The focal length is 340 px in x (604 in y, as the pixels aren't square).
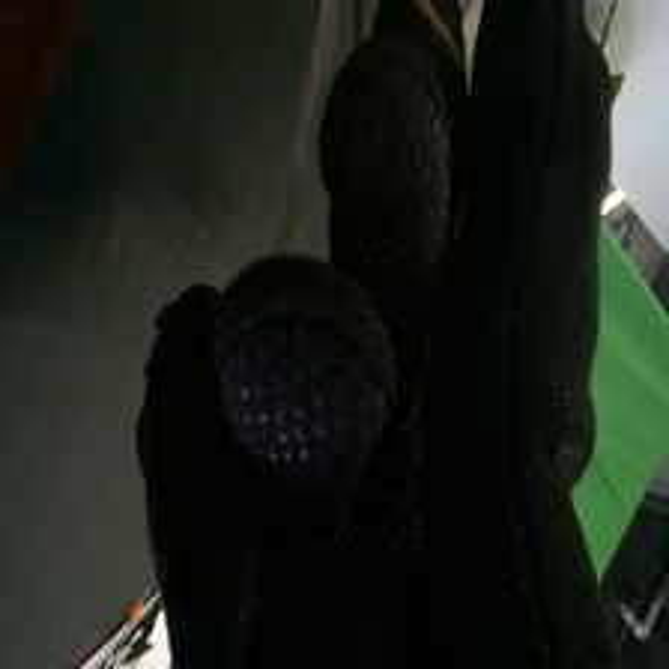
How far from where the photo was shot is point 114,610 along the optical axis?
20.3 centimetres

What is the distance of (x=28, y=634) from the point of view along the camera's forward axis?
0.490 ft

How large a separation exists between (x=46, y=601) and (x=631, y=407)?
1.487 metres

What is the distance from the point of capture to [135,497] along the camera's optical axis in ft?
0.577

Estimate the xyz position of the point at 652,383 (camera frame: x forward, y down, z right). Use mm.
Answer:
(1125, 97, 1058)

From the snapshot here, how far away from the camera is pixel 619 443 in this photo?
1.124 m

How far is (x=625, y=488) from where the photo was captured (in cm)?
111.6

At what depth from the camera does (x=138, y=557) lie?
20.1cm

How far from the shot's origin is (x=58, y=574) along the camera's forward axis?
0.491 ft

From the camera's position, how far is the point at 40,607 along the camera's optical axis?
14.8 centimetres

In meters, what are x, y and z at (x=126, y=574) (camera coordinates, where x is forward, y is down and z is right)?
(0.197, 0.081, -0.124)

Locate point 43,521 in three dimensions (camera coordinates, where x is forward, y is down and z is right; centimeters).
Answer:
(13.3, 4.2, -11.7)

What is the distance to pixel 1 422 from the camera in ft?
0.353
